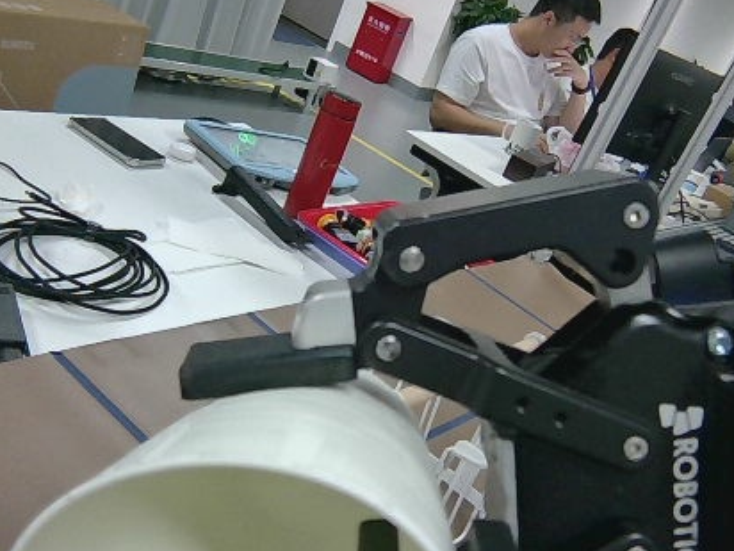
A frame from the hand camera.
From the camera's point of view, which is nearer: pixel (364,489) or pixel (444,298)?
[A] pixel (444,298)
[B] pixel (364,489)

[B]

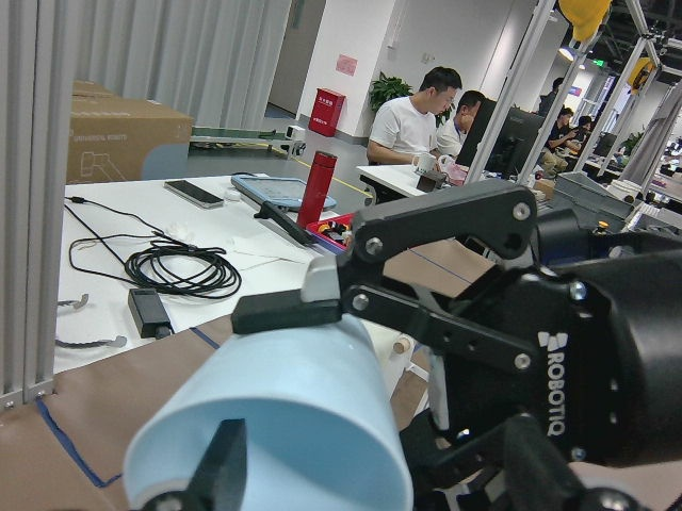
From the camera's point of view, which is nearer: pixel (214,184) or pixel (642,414)?
[A] pixel (642,414)
[B] pixel (214,184)

[A]

